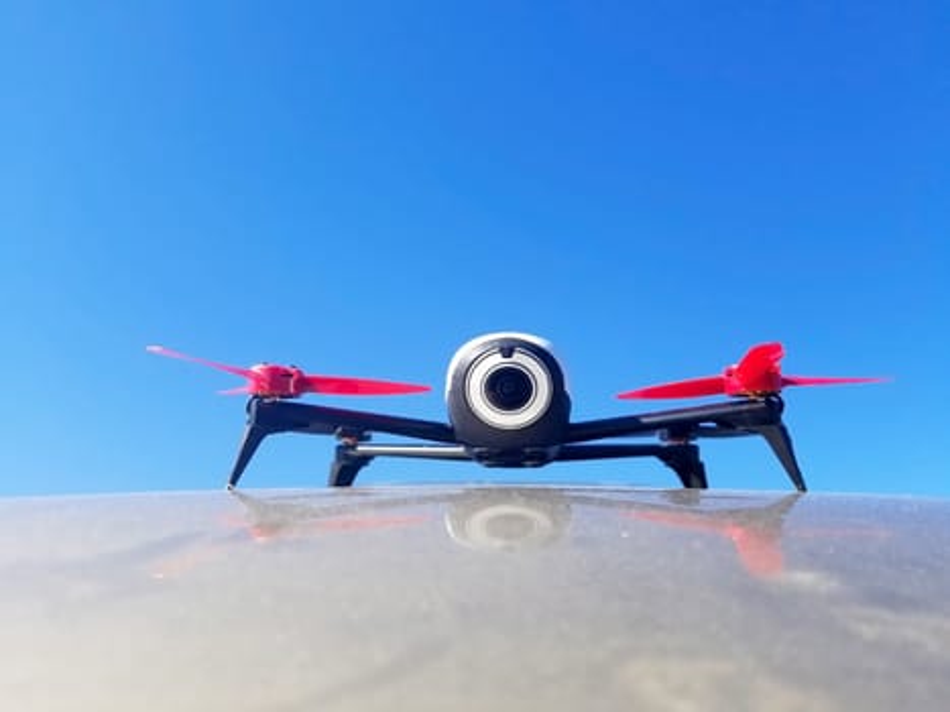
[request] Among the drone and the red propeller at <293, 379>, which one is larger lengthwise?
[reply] the drone
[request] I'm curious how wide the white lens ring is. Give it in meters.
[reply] around 0.04 m
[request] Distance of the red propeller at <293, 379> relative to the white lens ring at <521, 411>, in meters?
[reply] around 0.13 m
